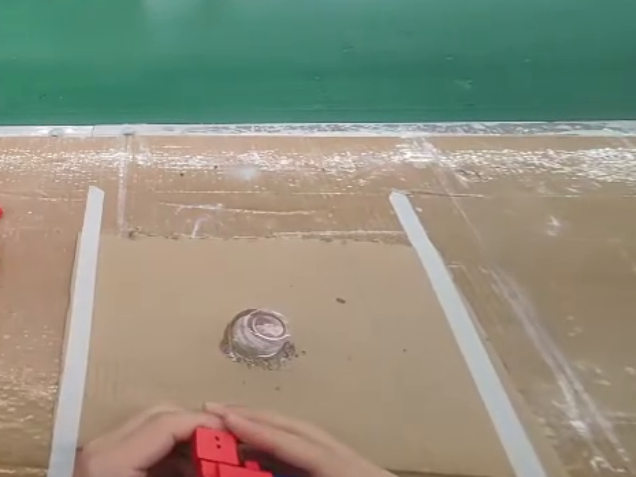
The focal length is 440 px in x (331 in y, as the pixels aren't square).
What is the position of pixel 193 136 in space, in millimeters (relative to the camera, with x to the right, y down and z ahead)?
(-113, -136, 456)

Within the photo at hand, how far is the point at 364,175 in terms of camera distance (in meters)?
0.485

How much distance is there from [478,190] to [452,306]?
158 millimetres

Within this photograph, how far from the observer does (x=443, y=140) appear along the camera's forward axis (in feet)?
1.801

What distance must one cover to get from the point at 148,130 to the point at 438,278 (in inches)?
11.91

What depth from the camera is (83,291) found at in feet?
1.074

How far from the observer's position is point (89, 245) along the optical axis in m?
0.350

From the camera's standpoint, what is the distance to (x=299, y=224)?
0.431 m

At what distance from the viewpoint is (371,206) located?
46.6cm

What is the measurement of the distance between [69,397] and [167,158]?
11.07 inches

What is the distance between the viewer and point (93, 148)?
0.409 metres

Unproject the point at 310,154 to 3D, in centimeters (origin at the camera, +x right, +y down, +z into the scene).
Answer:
(-0.1, -11.0, 48.5)

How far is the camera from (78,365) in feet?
0.988

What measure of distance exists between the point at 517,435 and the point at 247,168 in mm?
287

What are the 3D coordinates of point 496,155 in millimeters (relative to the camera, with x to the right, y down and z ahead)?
(163, -115, 551)

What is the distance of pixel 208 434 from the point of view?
26.2 cm
